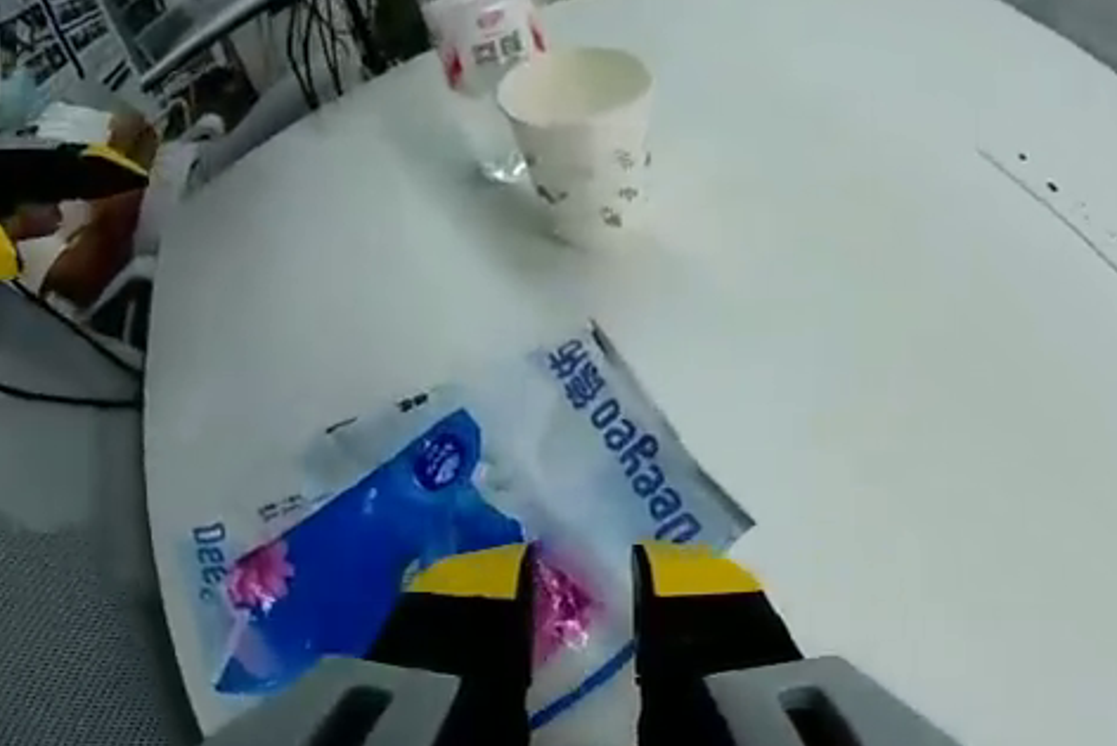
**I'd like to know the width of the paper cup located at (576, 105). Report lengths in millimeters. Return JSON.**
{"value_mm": 51}

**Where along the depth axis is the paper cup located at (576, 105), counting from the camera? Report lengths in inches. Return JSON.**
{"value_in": 7.7}

